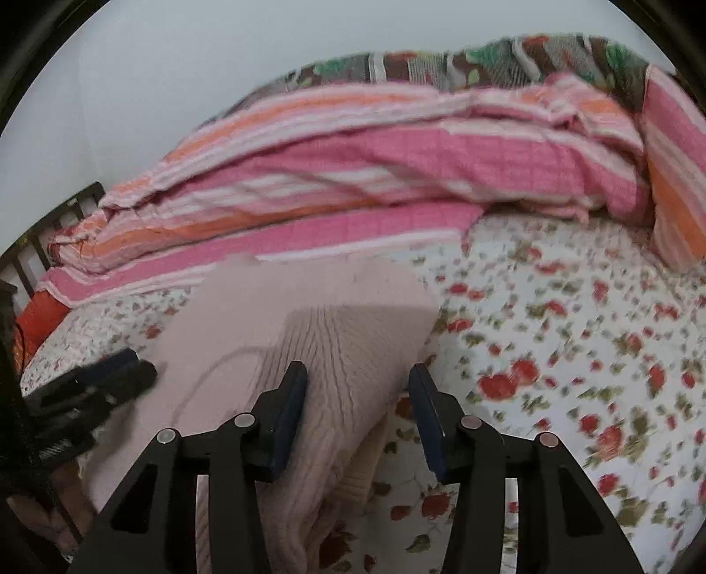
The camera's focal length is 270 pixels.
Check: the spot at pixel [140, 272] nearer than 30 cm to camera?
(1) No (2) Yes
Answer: 1
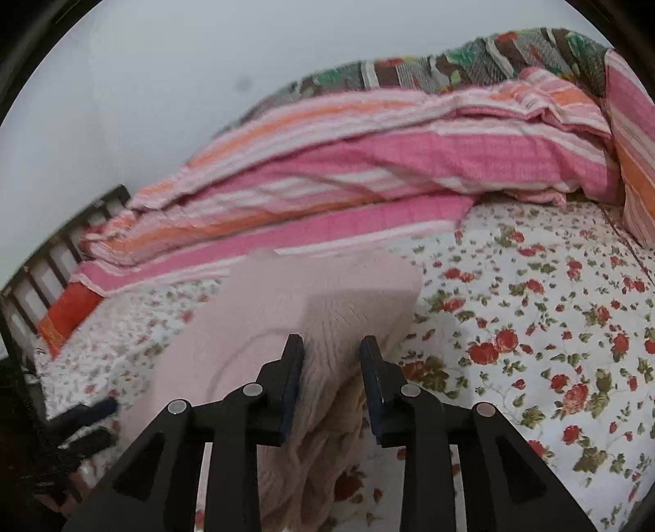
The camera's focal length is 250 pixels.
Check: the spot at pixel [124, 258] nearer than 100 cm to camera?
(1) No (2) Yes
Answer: 2
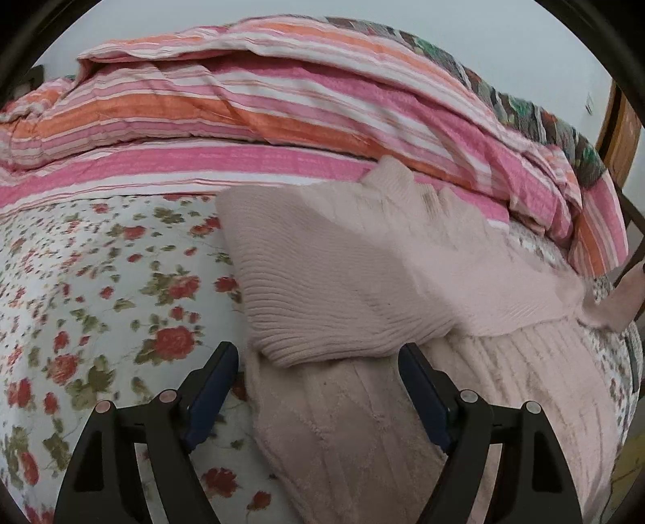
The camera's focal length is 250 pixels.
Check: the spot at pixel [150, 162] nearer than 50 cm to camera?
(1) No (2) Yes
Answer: 2
